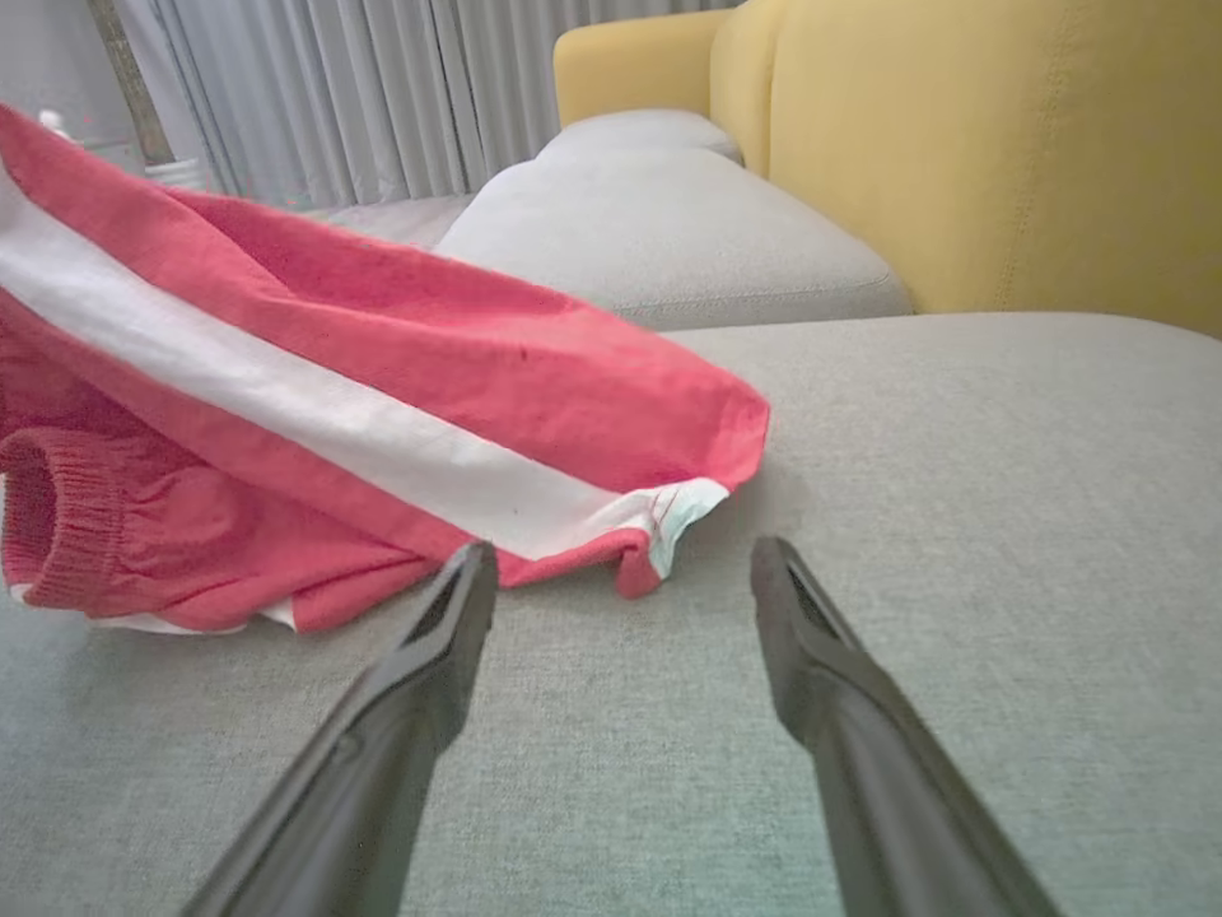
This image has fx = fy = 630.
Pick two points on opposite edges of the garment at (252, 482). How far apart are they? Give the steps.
Real size: about 15.1 cm
Edges: (202, 631), (338, 229)
Size in pixels = sqrt((338 - 202)^2 + (631 - 229)^2) = 424 px
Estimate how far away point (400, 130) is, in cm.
324.5
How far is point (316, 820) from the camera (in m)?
0.065
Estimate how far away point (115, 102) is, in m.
2.715
